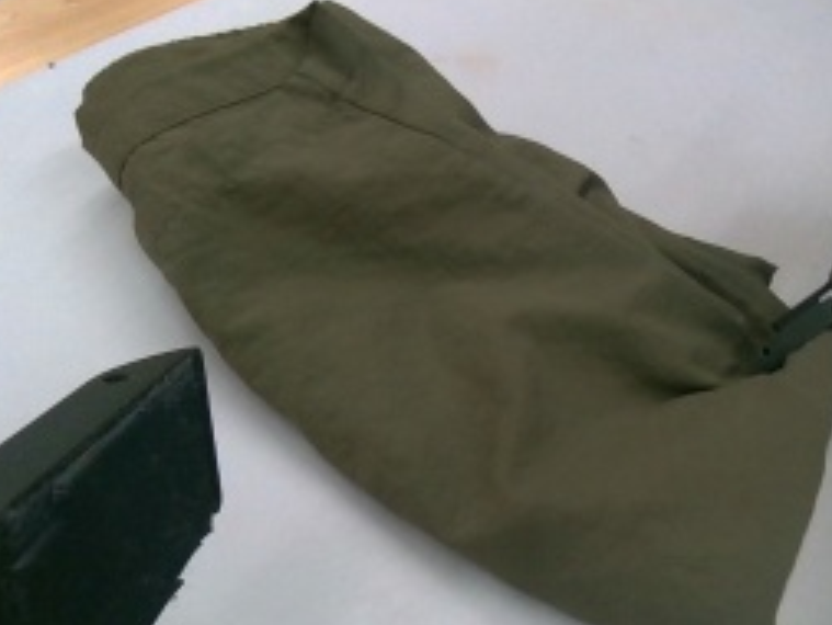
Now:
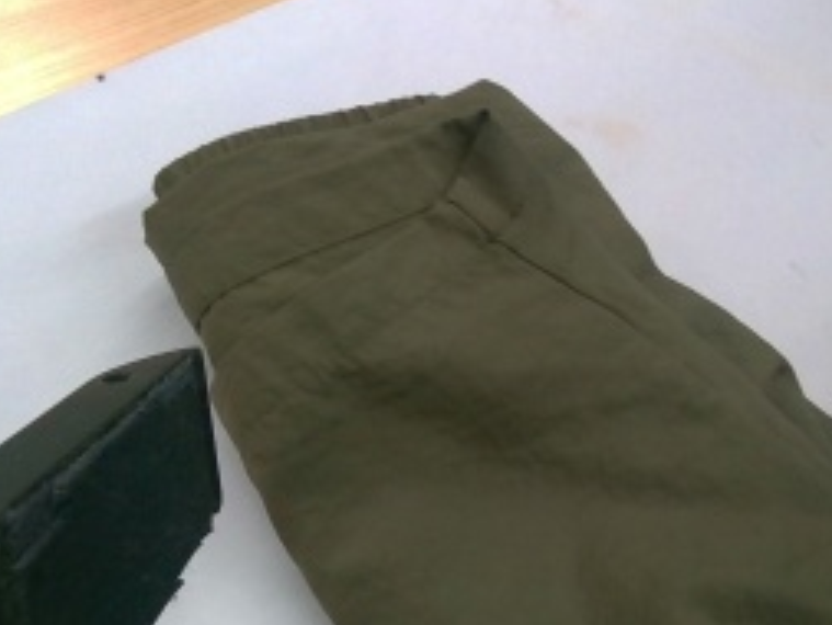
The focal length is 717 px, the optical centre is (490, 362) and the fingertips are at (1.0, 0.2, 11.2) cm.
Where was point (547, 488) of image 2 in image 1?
[397, 268]
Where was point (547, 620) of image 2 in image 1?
[405, 356]
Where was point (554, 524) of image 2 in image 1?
[405, 293]
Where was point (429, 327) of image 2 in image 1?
[287, 154]
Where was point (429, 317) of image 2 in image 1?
[291, 155]
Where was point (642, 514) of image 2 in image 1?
[475, 278]
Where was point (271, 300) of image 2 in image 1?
[168, 147]
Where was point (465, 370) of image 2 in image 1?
[317, 180]
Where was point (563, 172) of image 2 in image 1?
[401, 61]
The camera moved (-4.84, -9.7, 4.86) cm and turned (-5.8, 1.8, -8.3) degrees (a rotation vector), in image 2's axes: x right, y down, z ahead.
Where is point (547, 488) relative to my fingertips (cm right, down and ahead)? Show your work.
Same point in image 1: (397, 268)
Lens distortion: small
With the camera's turn undone = (397, 268) rotated by (5.8, -1.8, 8.3) degrees = (392, 178)
Disparity in y = 178 - 488 = -310 px
Pixels from centre = 178 - 362 = -184 px
Depth = (focal length * move down - pixels from centre * move ahead) / disparity = (717 * (-9.7) - (-184) * 4.86) / (-310) = (-6954.9 - (-894.24)) / (-310) = -6060.66 / (-310) = 19.6 cm
Right of the camera = (x - centre x) * depth / focal length = (547 - 490) * 19.6 / 717 = 1.6 cm
Down from the camera = (y - centre y) * depth / focal length = (488 - 362) * 19.6 / 717 = 3.4 cm
Offset = (right, down, depth) - fingertips = (1.6, 3.4, 19.6) - (1.0, 0.2, 11.2) = (0.6, 3.2, 8.4) cm
Between the fingers? no
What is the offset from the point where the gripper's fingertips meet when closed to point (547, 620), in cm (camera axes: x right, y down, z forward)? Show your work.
Same point in image 1: (405, 356)
Lens distortion: small
With the camera's turn undone = (405, 356) rotated by (5.8, -1.8, 8.3) degrees = (389, 269)
Disparity in y = 269 - 620 = -351 px
Pixels from centre = 269 - 362 = -93 px
Depth = (focal length * move down - pixels from centre * move ahead) / disparity = (717 * (-9.7) - (-93) * 4.86) / (-351) = (-6954.9 - (-451.98)) / (-351) = -6502.92 / (-351) = 18.5 cm
Right of the camera = (x - centre x) * depth / focal length = (547 - 490) * 18.5 / 717 = 1.5 cm
Down from the camera = (y - centre y) * depth / focal length = (620 - 362) * 18.5 / 717 = 6.7 cm
Offset = (right, down, depth) - fingertips = (1.5, 6.7, 18.5) - (1.0, 0.2, 11.2) = (0.5, 6.5, 7.3) cm
Between the fingers? no
